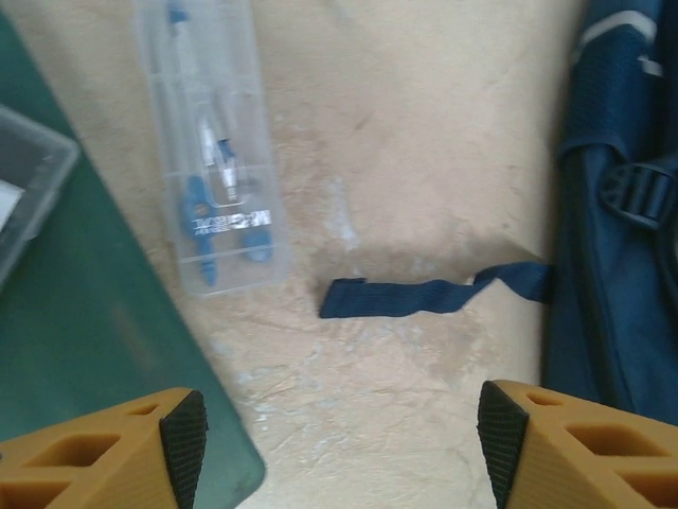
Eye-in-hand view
Operator: Give me the range from the camera to the spot at pixel (226, 165). Roughly is fine. Use a full sentence.
Robot: The distance from the camera to the spot at pixel (226, 165) comes out to 7 inches.
Operator: Which is closer to the camera if you compare the spot at pixel (185, 330) and the spot at pixel (469, 77)? Answer in a sentence.
Robot: Of the spot at pixel (185, 330) and the spot at pixel (469, 77), the shallower in depth is the spot at pixel (185, 330).
Operator: Tell me how far into the scene the spot at pixel (287, 20) sits, measured from the camera. Roughly is fine. Answer in a sentence.
Robot: In this image, the depth of the spot at pixel (287, 20) is roughly 7 inches.
Operator: For this photo, is the spot at pixel (514, 196) or the spot at pixel (288, 423) closer to the camera? Answer in a sentence.
Robot: Comparing how far the spot at pixel (514, 196) and the spot at pixel (288, 423) are from the camera, the nearer is the spot at pixel (288, 423).
Operator: camera to the spot at pixel (50, 433) distance pls
Roughly is fine. Answer in a sentence.
Robot: The distance from the camera to the spot at pixel (50, 433) is 3 inches.
Operator: So how far is the spot at pixel (288, 423) from the spot at pixel (226, 165)? Roughly is fine. Answer in a sentence.
Robot: In the real scene, the spot at pixel (288, 423) and the spot at pixel (226, 165) are separated by 4 inches, point to point.
